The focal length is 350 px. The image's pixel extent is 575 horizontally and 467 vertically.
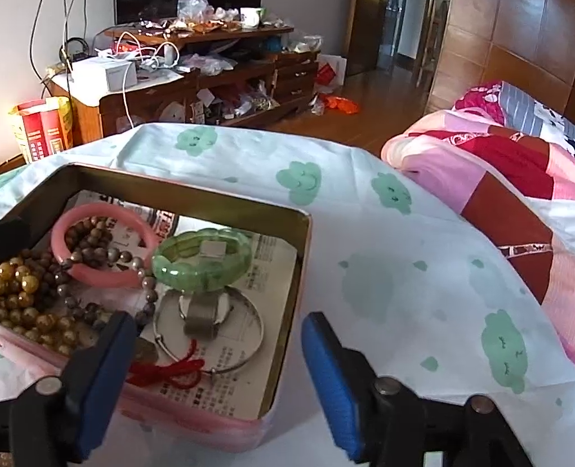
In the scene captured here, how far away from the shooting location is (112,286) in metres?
0.192

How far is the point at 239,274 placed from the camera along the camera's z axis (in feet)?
0.676

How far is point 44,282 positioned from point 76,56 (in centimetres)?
138.2

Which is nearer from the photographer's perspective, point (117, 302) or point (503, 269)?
point (117, 302)

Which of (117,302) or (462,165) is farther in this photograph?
(462,165)

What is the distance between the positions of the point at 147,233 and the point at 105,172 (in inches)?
2.32

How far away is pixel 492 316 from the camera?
0.237 meters

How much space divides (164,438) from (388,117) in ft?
8.470

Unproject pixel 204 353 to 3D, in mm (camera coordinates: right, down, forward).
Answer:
(-45, 69, 185)

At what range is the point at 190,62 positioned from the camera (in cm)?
122.1

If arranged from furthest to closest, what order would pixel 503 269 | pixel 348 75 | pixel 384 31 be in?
pixel 384 31, pixel 348 75, pixel 503 269

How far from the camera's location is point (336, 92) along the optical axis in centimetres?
254.2

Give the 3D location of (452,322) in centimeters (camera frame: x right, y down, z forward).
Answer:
(12.6, 6.4, 23.2)

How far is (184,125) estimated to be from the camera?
370mm

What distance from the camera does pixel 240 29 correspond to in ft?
4.203

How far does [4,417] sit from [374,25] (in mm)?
3862

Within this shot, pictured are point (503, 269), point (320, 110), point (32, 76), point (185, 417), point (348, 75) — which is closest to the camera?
point (185, 417)

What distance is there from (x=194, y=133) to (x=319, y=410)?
30.4 centimetres

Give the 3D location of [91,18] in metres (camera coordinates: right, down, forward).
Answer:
(-0.771, -0.925, 1.071)

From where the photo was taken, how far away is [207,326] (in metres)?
0.183

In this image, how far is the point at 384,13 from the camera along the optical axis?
10.324ft

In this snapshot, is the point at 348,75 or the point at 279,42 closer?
the point at 279,42

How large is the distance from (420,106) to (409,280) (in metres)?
3.168
